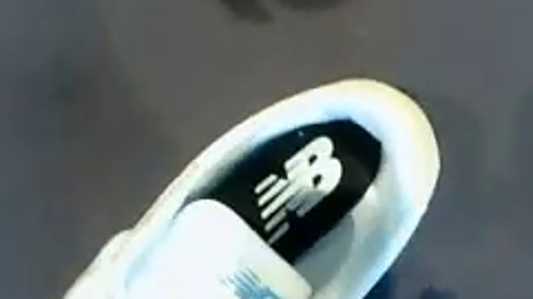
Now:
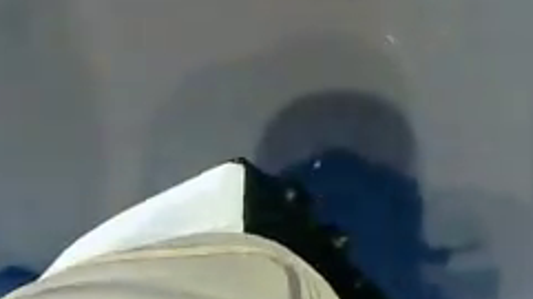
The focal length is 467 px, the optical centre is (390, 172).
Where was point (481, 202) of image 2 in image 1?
[455, 122]
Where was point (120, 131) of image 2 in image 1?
[188, 149]
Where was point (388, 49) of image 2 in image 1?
[359, 41]
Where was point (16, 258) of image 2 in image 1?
hidden
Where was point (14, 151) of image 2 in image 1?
[99, 193]
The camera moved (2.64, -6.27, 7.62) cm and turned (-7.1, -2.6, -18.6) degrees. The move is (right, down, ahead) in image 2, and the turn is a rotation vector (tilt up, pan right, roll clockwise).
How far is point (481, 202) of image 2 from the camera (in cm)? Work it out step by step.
In image 1: (455, 122)
Lens distortion: small
With the camera's turn undone = (455, 122) rotated by (7.1, 2.6, 18.6) degrees = (500, 90)
Shift in y = 90 - 202 = -112 px
Pixels from centre = 90 - 172 = -82 px
Depth = (focal length * move down - pixels from centre * move ahead) / shift = (467 * (-6.27) - (-82) * 7.62) / (-112) = (-2928.09 - (-624.84)) / (-112) = -2303.25 / (-112) = 20.6 cm
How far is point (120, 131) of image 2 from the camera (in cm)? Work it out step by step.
In image 1: (188, 149)
Lens distortion: too large to triangulate
Depth: about 18.0 cm
